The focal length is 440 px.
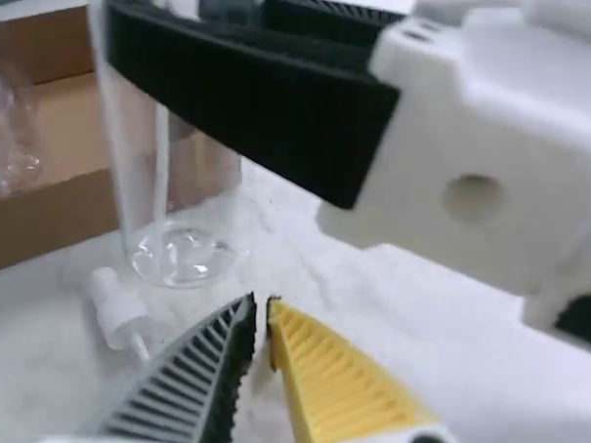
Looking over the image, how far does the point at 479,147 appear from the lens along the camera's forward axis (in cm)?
7.3

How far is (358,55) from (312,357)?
6.6 centimetres

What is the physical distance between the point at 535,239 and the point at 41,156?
29.1 centimetres

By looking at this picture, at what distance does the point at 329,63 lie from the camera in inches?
2.98

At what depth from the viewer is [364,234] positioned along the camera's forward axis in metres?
0.092

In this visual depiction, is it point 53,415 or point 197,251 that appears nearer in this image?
point 53,415

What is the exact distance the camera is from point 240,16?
12.9 centimetres

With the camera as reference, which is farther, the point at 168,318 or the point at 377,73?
the point at 168,318

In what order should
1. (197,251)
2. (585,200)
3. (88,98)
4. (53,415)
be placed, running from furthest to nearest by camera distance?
(88,98) → (197,251) → (53,415) → (585,200)

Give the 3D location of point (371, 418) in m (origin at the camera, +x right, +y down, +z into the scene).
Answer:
(0.014, 0.036, 0.082)

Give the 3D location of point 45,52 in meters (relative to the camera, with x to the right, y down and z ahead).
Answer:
(-0.180, -0.122, 0.317)

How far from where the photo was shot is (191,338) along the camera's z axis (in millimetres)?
102

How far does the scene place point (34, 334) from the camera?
216 mm

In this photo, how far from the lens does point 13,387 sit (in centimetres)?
20.1

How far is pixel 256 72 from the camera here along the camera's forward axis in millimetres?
79

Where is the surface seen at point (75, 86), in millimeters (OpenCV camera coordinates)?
(-162, -100, 324)

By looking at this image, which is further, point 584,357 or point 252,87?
point 584,357

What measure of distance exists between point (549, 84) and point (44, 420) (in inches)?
8.78

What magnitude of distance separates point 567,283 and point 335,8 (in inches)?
3.60

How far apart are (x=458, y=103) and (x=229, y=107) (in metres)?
0.042

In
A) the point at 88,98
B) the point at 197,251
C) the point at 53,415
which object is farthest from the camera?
the point at 88,98

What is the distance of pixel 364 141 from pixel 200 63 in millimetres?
34

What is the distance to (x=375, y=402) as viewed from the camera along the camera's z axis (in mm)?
86
